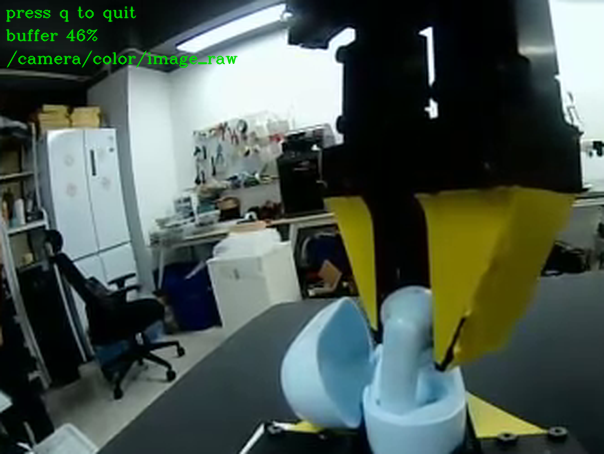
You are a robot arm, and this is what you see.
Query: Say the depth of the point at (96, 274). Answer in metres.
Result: 3.02
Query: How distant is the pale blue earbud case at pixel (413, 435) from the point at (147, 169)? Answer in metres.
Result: 3.95
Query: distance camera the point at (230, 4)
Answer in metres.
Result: 2.97
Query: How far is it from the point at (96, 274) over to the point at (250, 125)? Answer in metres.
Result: 1.93
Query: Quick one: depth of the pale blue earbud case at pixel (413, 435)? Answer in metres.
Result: 0.07
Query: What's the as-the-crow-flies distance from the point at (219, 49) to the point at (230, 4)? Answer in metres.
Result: 0.71
